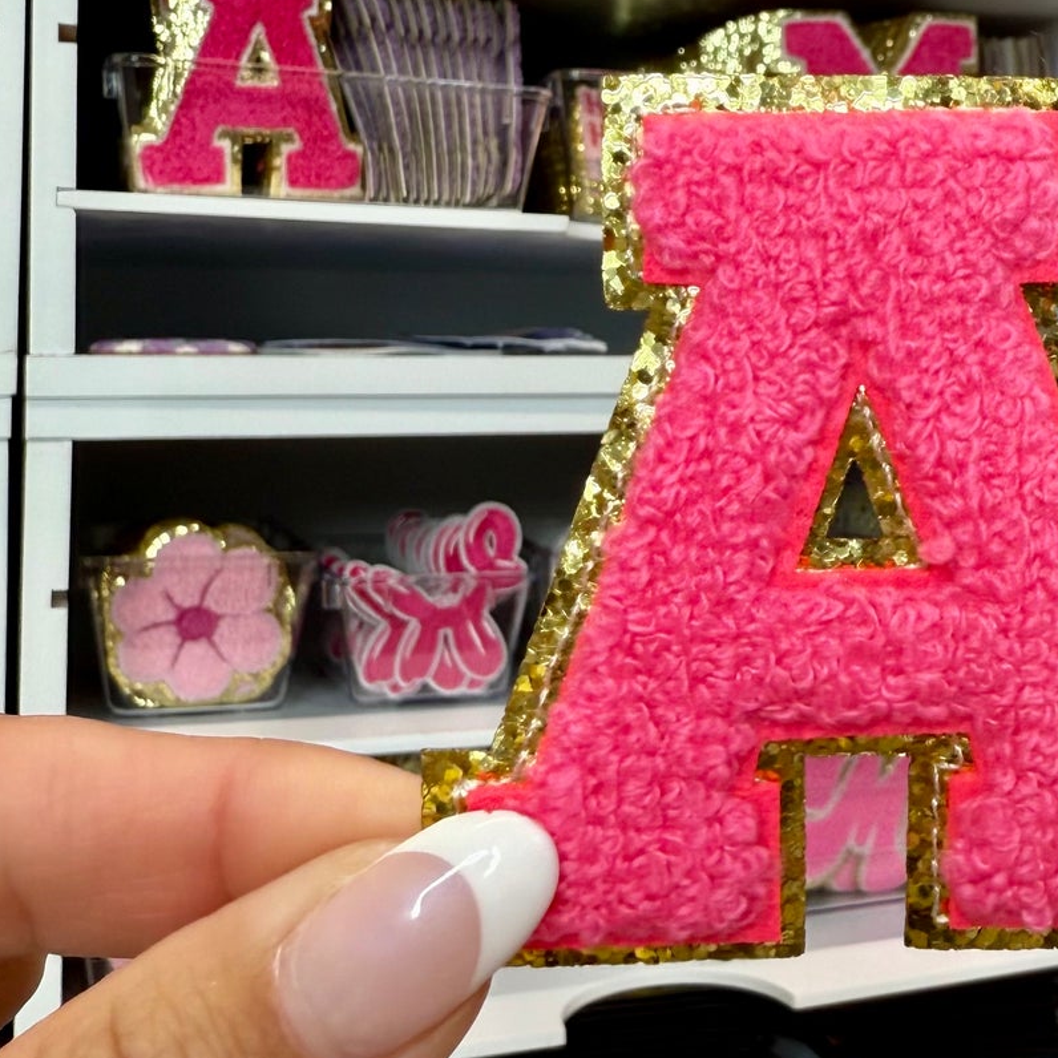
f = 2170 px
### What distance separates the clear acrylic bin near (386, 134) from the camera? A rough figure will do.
Approx. 75 centimetres

